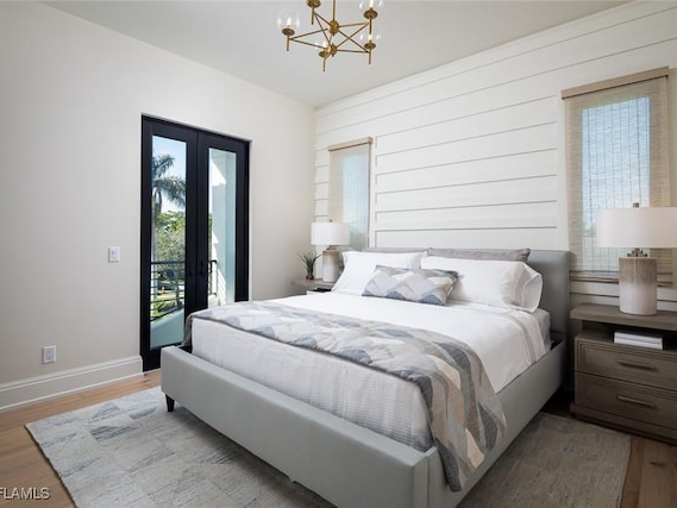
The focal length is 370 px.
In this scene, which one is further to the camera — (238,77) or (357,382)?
(238,77)

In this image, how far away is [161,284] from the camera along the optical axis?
3.44m

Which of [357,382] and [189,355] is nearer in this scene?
[357,382]

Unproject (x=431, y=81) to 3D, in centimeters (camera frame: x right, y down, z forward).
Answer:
(91, -169, 361)

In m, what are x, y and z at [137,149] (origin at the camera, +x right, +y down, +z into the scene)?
(-1.69, -0.88, 3.19)

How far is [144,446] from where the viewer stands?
205 cm

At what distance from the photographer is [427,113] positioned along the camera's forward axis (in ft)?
11.9

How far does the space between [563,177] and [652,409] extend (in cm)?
167

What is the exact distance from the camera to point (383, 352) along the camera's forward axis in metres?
1.49

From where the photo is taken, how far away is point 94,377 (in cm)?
295

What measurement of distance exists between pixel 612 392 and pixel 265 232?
133 inches

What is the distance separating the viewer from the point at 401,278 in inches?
113

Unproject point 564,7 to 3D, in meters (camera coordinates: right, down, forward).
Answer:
(1.64, -1.78, 2.64)

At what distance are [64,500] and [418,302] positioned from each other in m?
2.19

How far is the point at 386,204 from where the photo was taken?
156 inches

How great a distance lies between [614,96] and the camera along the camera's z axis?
8.60ft

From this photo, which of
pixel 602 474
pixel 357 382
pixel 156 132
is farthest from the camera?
pixel 156 132

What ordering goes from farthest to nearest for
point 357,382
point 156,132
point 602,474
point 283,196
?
point 283,196 > point 156,132 > point 602,474 > point 357,382

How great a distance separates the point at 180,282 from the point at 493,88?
3.34m

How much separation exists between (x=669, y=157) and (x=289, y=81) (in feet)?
11.0

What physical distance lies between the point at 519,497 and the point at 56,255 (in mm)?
3263

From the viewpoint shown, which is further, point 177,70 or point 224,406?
point 177,70

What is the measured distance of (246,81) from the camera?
3982 mm
